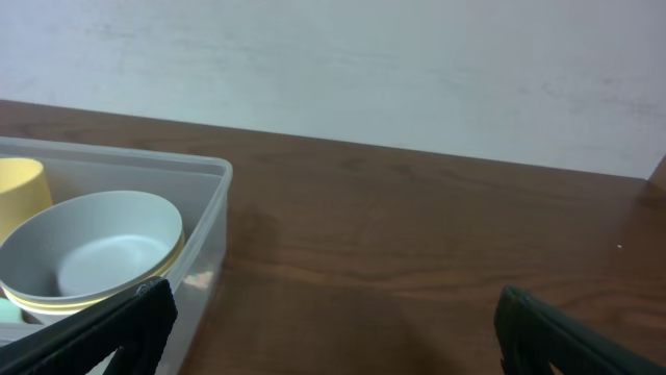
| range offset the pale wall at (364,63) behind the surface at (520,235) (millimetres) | 116 |
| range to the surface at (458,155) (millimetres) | 611 |
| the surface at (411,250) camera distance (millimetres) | 378 |
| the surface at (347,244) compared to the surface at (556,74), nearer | surface at (347,244) |
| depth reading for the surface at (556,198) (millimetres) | 514 |
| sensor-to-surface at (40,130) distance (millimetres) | 539 |
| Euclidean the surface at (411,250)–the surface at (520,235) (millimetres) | 156 |
